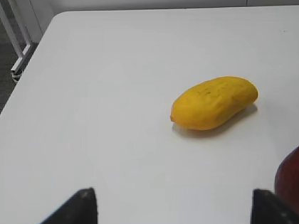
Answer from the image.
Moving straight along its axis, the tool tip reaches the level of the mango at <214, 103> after 317 mm.
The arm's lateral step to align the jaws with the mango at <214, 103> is 55 mm to the right.
